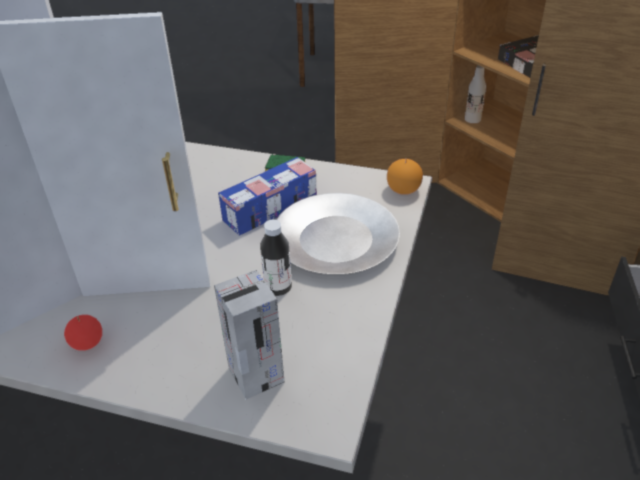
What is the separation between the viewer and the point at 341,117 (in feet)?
7.936

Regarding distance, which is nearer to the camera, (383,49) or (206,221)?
(206,221)

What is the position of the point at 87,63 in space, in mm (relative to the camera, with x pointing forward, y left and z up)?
(945, 339, 257)

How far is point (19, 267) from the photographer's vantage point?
113.0 centimetres

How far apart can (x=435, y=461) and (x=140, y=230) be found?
1.018 m

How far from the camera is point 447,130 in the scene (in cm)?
250.0

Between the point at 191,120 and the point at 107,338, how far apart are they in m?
2.076

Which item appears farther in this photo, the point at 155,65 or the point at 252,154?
the point at 252,154

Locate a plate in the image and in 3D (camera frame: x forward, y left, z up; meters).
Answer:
(338, 233), at (1.364, -0.039, 0.014)

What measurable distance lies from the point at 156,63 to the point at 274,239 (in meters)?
0.366

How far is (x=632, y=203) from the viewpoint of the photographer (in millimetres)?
1904

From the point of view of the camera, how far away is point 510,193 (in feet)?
6.661

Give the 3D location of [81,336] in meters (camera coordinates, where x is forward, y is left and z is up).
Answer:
(1.103, 0.406, -0.164)

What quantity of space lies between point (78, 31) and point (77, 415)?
1255 mm

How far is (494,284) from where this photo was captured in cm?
219.1

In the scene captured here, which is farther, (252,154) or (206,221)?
(252,154)

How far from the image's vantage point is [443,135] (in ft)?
8.207

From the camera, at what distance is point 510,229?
211.4 centimetres
